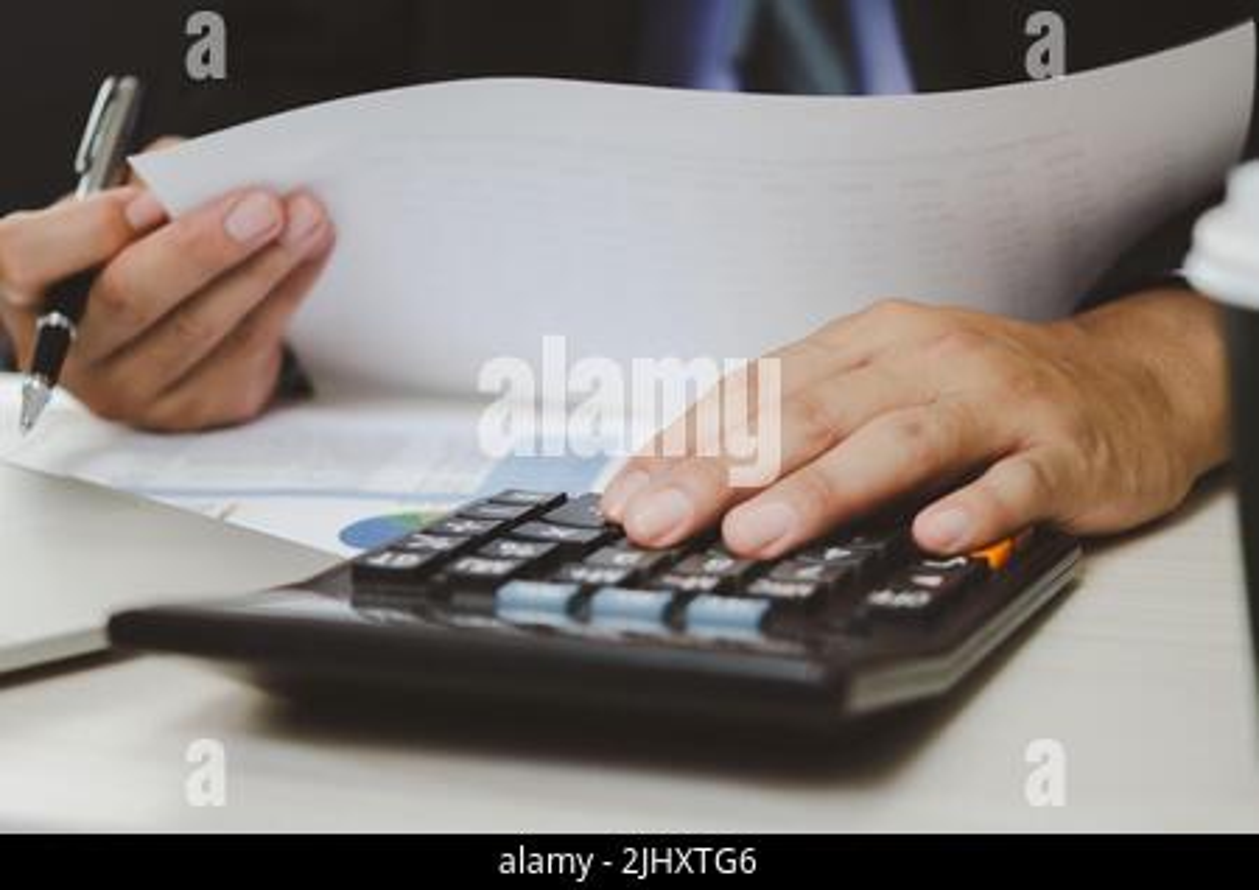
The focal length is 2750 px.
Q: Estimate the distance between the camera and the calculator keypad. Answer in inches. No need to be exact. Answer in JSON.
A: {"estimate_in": 25}
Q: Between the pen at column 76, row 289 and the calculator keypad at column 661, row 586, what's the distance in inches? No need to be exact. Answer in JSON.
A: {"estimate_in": 14}
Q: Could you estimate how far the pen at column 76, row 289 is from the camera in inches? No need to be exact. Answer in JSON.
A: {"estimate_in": 37}
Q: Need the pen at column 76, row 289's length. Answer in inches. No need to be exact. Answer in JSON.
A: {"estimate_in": 5}
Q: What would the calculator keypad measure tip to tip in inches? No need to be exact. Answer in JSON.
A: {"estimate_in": 6}
